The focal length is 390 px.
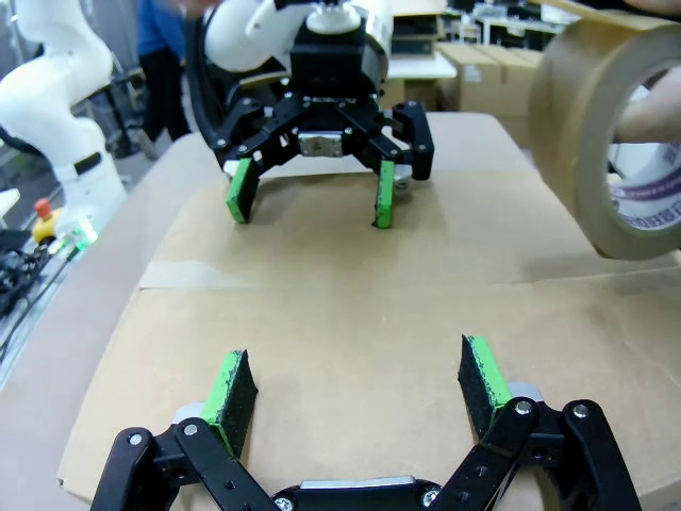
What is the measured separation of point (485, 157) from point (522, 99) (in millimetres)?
2044

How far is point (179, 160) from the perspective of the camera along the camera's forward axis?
0.600 metres

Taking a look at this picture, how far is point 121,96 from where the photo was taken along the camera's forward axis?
2.980 metres

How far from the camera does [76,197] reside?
568mm

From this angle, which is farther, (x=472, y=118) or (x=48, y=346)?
(x=472, y=118)

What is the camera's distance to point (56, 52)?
17.61 inches

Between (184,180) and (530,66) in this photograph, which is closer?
(184,180)

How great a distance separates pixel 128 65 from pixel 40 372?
425.4cm

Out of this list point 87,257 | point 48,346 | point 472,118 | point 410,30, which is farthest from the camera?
point 410,30

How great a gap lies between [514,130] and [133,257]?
2451mm

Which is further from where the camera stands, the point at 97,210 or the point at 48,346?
the point at 97,210

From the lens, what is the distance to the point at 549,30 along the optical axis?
3520 mm

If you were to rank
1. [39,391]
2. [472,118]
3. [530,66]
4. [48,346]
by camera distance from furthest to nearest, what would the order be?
[530,66] → [472,118] → [48,346] → [39,391]

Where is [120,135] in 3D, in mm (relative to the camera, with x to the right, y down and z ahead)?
(-1934, -1127, 2884)

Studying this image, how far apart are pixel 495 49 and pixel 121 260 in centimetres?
287.9

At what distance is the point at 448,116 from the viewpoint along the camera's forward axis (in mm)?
648

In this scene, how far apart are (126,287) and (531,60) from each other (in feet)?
8.905

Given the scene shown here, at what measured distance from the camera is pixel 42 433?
234 millimetres

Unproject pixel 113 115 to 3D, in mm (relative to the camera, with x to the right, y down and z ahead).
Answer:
(-1956, -1276, 2748)

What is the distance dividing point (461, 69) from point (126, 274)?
221.0 centimetres

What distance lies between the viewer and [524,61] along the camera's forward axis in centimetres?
209.2

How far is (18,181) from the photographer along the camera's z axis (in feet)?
7.355

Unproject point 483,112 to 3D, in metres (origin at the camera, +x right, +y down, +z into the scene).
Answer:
(0.888, -0.947, 2.177)
